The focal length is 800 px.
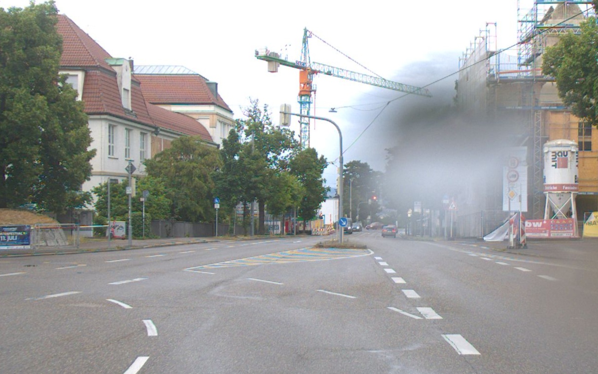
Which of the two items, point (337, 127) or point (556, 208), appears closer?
point (337, 127)

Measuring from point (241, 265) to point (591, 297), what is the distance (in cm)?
1021

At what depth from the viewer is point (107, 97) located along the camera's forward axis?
209 feet

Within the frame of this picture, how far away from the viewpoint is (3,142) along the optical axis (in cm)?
4267

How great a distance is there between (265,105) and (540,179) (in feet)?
103

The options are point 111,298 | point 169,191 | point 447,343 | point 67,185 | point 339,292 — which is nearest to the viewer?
point 447,343

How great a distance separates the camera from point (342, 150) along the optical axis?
123 feet

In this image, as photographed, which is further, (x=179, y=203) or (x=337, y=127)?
(x=179, y=203)

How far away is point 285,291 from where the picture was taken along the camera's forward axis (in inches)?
589

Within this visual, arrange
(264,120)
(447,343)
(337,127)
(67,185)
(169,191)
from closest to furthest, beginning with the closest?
1. (447,343)
2. (337,127)
3. (67,185)
4. (169,191)
5. (264,120)

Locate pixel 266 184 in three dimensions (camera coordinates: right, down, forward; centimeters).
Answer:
(-274, -16, 6966)

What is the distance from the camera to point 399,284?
16.7 meters

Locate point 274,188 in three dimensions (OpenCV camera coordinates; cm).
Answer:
(-236, 19, 7834)

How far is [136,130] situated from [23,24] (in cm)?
2713

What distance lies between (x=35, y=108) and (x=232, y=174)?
2170 centimetres

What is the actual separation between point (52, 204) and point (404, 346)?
1536 inches

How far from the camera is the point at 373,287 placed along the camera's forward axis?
52.6 ft

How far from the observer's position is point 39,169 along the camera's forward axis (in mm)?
42809

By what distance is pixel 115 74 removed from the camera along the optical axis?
218 ft

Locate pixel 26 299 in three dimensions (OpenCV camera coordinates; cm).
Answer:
(-467, 186, 1410)

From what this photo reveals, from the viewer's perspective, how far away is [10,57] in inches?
1688

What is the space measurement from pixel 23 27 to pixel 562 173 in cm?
3449

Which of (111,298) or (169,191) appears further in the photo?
(169,191)
